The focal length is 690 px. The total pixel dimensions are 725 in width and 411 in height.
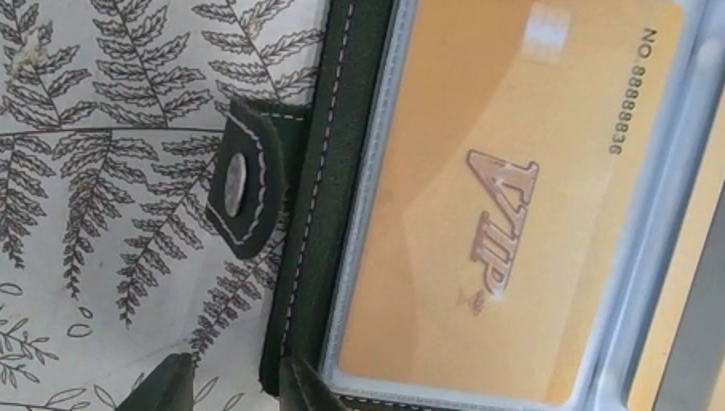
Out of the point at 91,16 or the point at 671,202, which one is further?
the point at 671,202

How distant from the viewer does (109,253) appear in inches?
5.42

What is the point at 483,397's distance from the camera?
153 mm

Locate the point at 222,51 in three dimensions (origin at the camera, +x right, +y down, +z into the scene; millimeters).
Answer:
(-28, -31, 139)

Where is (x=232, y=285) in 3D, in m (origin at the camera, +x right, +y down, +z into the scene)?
(-0.028, 0.017, 0.145)

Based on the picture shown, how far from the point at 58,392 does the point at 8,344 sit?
0.049 feet

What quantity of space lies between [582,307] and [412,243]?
0.041 metres

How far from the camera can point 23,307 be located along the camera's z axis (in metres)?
0.134

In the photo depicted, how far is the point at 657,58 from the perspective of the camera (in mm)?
151

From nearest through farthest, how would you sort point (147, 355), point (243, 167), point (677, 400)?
point (243, 167)
point (147, 355)
point (677, 400)

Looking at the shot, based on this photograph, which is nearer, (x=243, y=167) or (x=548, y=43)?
(x=243, y=167)

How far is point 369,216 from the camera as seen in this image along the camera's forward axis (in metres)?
0.141

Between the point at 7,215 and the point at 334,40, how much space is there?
75mm

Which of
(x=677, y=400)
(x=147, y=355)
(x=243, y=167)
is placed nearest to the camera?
(x=243, y=167)

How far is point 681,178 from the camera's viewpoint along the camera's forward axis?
156mm

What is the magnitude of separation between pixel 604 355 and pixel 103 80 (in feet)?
0.400

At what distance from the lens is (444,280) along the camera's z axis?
0.480 feet

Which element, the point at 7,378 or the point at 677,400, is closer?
the point at 7,378

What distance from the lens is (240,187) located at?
0.122m

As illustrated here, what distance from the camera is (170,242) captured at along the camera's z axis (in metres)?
0.140

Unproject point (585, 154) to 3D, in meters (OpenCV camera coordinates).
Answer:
(0.044, -0.010, 0.150)

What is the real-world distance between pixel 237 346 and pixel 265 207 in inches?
1.81
